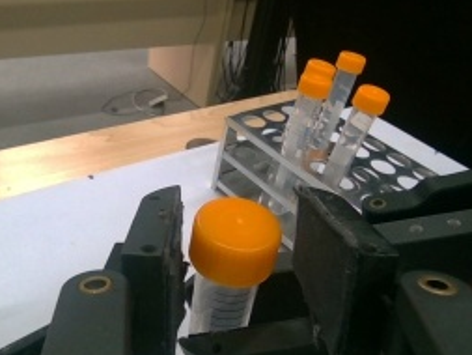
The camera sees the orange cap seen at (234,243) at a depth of 9.3 centimetres.
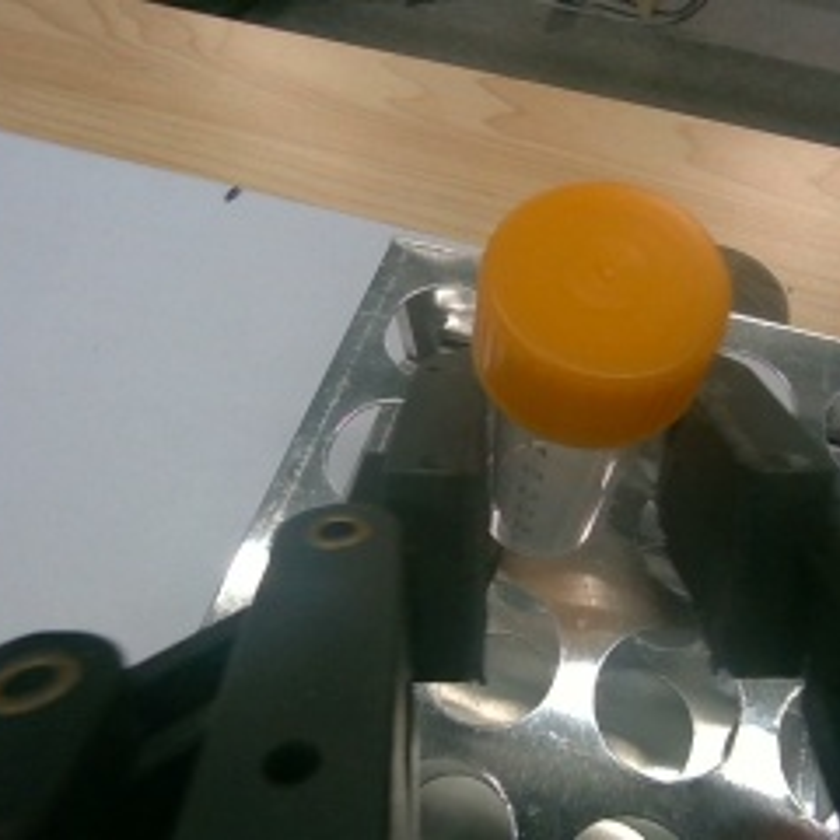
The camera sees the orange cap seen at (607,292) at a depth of 5.6 centimetres.
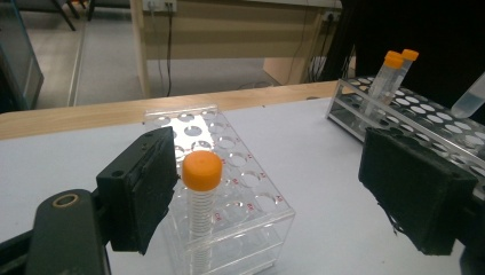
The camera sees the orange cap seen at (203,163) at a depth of 12.9 centimetres.
